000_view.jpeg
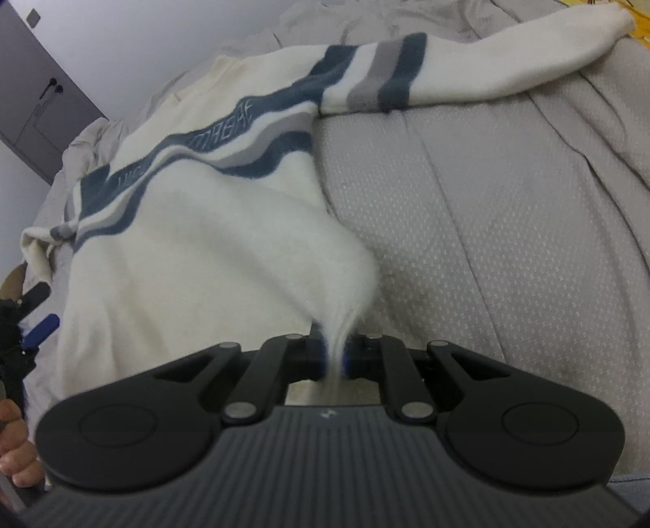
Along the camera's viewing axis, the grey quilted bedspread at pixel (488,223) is 21.6 cm out.
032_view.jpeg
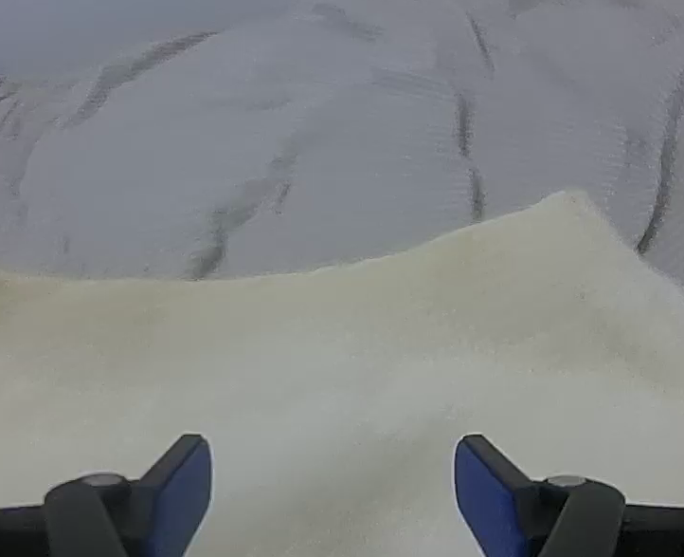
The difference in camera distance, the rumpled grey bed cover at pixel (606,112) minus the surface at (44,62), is -95.0 cm.
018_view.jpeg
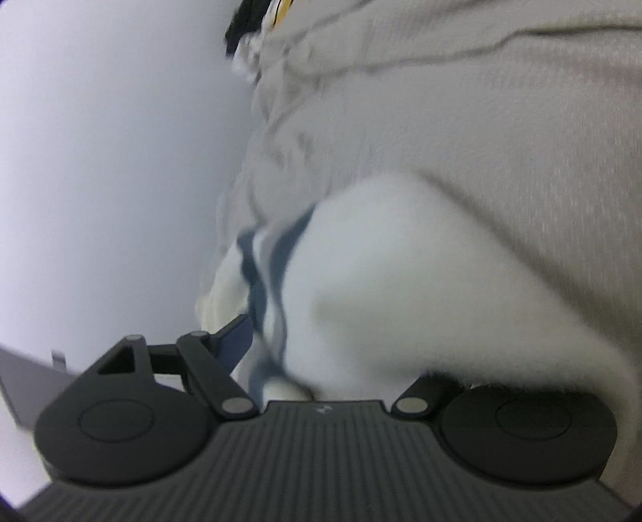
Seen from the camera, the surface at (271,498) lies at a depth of 3.5 cm.
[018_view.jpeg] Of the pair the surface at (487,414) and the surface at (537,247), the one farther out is the surface at (537,247).
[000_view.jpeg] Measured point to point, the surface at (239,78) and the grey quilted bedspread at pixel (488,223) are 48.9 cm apart.
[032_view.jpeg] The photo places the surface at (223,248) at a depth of 39.7 cm.
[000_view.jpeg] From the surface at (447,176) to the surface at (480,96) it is 12.6 cm.
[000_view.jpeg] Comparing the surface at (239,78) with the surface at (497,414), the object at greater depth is the surface at (239,78).
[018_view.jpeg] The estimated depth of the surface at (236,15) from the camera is 79.9 cm.
